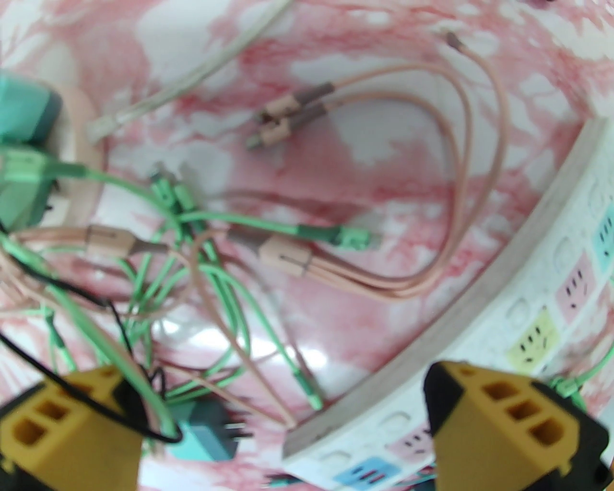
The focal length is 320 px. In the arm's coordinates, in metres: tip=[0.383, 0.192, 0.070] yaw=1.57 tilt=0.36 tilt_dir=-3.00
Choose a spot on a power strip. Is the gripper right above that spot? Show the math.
Power strip: at (519, 312)
Spot straight below the gripper: (300, 312)
Offset right in the picture ≈ 0.111 m
Offset up in the picture ≈ 0.003 m
Picture right, in the arm's axes = (cos(yaw), sin(yaw)) = (cos(1.57), sin(1.57)) = (0.001, 1.000)
Picture up, in the arm's axes = (-sin(yaw), cos(yaw)) = (-1.000, 0.001)
Move = offset right × picture right + offset up × picture up = 0.111 × (0.001, 1.000) + 0.003 × (-1.000, 0.001) = (-0.003, 0.111) m
New position = tip + move = (0.383, 0.192) + (-0.003, 0.111) = (0.380, 0.303) m
Distance to move = √((-0.003)² + 0.111²) = 0.111 m
Lined up (within 0.02 m)? 0.111 ≥ 0.02, so no
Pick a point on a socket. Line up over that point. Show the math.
Socket: at (538, 341)
Spot straight below the gripper: (300, 312)
Offset right in the picture ≈ 0.134 m
Offset up in the picture ≈ -0.017 m
Picture right, in the arm's axes = (cos(yaw), sin(yaw)) = (cos(1.57), sin(1.57)) = (0.001, 1.000)
Picture up, in the arm's axes = (-sin(yaw), cos(yaw)) = (-1.000, 0.001)
Move = offset right × picture right + offset up × picture up = 0.134 × (0.001, 1.000) + (-0.017) × (-1.000, 0.001) = (0.017, 0.134) m
New position = tip + move = (0.383, 0.192) + (0.017, 0.134) = (0.400, 0.326) m
Distance to move = √(0.017² + 0.134²) = 0.135 m
Already lined up (within 0.02 m)? 0.135 ≥ 0.02, so no
